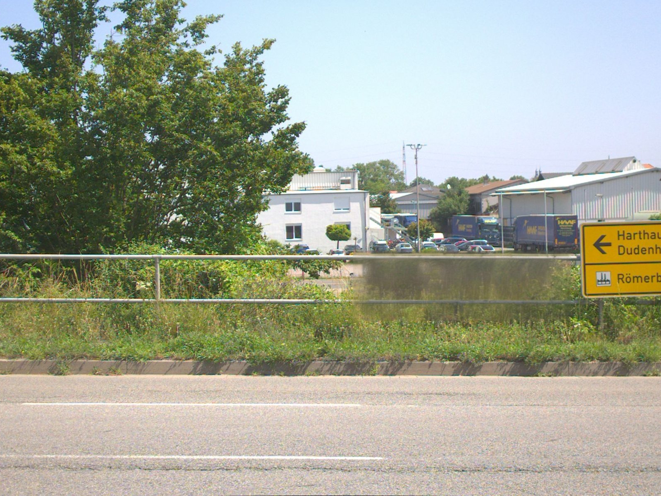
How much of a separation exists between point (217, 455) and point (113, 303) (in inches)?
390

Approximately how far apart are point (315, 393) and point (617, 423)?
3433 mm

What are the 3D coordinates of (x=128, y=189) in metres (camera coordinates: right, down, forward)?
(-3.28, -0.94, 22.97)

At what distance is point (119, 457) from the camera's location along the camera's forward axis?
951 cm

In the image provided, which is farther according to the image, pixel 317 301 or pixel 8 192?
pixel 8 192

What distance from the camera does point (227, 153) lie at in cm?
2166

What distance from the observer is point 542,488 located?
8.45 meters

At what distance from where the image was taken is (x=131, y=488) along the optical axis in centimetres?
835

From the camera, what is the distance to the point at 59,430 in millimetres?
10828

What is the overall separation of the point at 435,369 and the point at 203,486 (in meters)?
7.91

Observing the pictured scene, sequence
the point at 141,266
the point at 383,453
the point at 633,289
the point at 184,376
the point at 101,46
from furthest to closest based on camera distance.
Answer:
the point at 101,46 > the point at 141,266 > the point at 633,289 > the point at 184,376 > the point at 383,453

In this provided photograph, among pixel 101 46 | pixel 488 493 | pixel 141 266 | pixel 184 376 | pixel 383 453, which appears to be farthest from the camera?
pixel 101 46

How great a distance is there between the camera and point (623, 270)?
19.0 meters

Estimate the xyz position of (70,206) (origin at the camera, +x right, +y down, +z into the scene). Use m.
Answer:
(-3.98, -0.63, 21.67)

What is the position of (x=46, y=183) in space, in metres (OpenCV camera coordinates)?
(-4.26, -0.95, 21.15)

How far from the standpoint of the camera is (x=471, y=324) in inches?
756

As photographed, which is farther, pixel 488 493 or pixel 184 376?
pixel 184 376

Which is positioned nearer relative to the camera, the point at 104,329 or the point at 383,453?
the point at 383,453

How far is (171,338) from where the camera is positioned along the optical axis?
16513 mm

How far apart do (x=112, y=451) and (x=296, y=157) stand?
1349cm

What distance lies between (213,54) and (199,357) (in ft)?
22.9

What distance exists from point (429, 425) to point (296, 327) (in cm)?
789

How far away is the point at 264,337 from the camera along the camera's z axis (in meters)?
16.5
